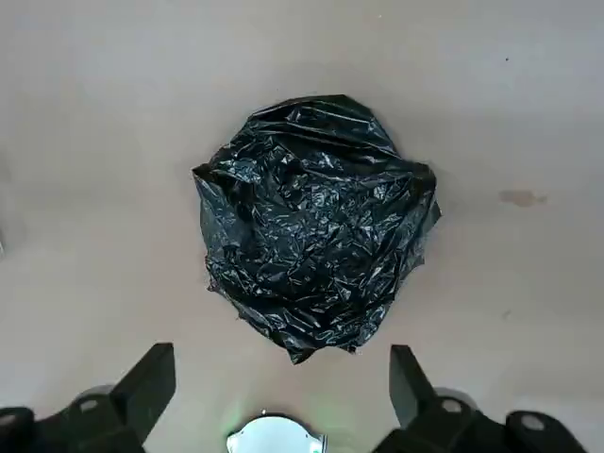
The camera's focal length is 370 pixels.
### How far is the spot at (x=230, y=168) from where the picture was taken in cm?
46.9 cm

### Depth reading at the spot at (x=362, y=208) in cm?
52.9 cm

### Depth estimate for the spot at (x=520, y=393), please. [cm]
67.2 cm

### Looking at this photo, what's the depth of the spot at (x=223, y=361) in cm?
66.2 cm

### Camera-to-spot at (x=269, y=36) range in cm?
46.2 cm

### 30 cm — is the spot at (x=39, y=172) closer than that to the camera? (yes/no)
No

